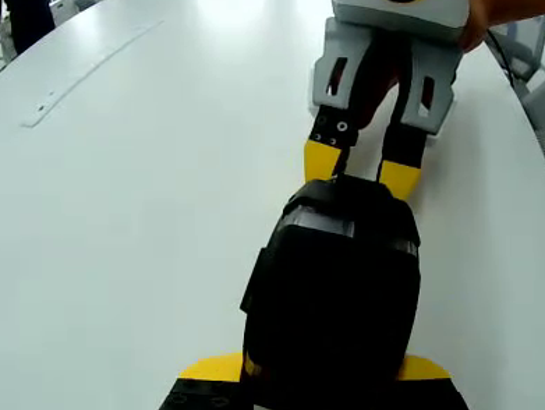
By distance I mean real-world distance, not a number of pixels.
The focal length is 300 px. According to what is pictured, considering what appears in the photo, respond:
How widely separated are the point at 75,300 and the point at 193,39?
36.0 cm

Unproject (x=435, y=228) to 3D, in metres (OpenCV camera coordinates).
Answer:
(0.106, 0.015, 0.172)

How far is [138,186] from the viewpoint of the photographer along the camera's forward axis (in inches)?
8.08

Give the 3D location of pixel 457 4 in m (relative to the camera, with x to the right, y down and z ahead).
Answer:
(0.088, -0.106, 0.103)

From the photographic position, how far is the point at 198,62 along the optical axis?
31.7 cm

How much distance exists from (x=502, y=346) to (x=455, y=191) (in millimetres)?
118

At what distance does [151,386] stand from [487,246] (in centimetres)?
22.6

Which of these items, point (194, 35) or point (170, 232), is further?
point (194, 35)

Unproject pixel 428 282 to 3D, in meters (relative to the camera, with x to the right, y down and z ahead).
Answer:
(0.090, 0.045, 0.151)

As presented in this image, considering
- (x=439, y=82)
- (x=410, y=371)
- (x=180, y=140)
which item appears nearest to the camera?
(x=410, y=371)

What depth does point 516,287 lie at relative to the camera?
0.140m

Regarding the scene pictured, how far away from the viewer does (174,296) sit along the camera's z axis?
0.512ft

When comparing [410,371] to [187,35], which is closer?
[410,371]

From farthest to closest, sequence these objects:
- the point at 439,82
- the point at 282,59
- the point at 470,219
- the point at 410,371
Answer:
the point at 282,59, the point at 470,219, the point at 439,82, the point at 410,371

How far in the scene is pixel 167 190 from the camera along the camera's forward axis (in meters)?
0.201

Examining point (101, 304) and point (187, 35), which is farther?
point (187, 35)

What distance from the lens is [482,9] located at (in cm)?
13.8

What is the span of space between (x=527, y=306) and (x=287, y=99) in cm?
25.5

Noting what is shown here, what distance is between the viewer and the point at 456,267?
0.154 metres

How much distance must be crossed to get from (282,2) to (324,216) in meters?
0.559

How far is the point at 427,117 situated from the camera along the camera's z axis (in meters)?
0.146

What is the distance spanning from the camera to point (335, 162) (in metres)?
0.164

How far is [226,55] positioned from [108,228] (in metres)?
0.244
